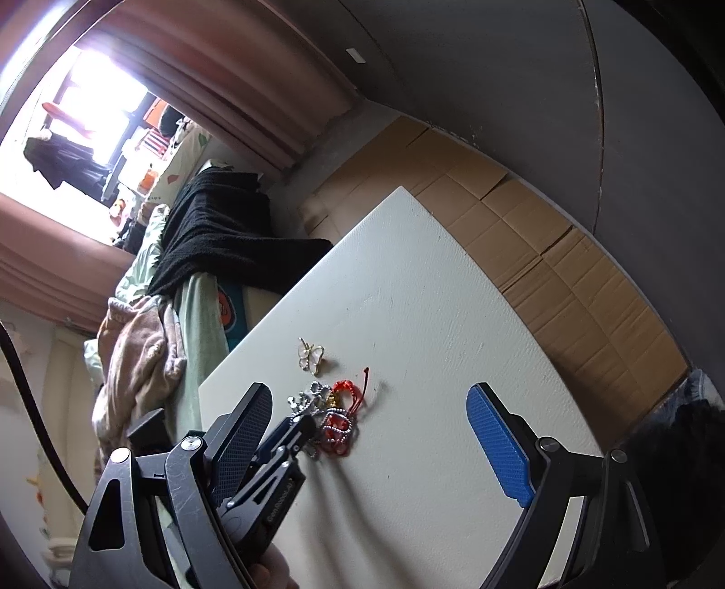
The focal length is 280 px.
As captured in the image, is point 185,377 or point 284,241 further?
point 284,241

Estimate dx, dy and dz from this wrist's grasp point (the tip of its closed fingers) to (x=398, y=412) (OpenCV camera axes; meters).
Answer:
(0.022, 0.038, 0.067)

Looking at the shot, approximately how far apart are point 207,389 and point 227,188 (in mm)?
871

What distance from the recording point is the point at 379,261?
248 mm

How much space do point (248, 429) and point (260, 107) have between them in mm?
1499

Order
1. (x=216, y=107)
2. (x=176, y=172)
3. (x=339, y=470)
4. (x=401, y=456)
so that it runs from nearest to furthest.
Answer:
(x=401, y=456), (x=339, y=470), (x=216, y=107), (x=176, y=172)

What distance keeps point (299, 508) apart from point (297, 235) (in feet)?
3.575

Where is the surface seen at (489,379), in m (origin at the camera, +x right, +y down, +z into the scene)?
(0.079, 0.043, 0.164)

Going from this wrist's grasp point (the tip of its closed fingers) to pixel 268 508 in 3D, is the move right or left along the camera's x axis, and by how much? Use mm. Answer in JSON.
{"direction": "left", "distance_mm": 59}

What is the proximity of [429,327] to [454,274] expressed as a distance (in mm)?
44

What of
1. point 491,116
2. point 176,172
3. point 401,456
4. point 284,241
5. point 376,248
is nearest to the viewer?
point 401,456

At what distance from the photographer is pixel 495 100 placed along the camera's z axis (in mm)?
435

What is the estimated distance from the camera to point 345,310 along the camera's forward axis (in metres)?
0.256

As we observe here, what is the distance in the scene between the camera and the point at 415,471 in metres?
0.173

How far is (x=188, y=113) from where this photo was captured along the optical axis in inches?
33.93

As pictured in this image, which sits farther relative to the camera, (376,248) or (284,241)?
(284,241)

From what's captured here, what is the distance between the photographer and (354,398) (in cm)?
22.0

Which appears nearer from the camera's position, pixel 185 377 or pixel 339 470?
pixel 339 470

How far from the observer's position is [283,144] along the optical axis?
1239 millimetres

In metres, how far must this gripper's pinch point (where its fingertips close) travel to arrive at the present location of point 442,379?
0.075

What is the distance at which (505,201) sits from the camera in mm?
644

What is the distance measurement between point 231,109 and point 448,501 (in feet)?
5.060

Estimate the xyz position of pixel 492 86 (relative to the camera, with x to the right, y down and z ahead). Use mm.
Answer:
(265, -472, 398)

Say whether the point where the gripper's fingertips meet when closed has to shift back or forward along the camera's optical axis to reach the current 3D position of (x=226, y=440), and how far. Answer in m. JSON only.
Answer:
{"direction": "back", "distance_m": 0.053}

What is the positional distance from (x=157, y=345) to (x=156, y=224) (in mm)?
956

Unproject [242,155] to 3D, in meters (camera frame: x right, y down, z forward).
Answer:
(-0.641, -0.808, 1.177)

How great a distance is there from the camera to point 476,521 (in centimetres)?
13.4
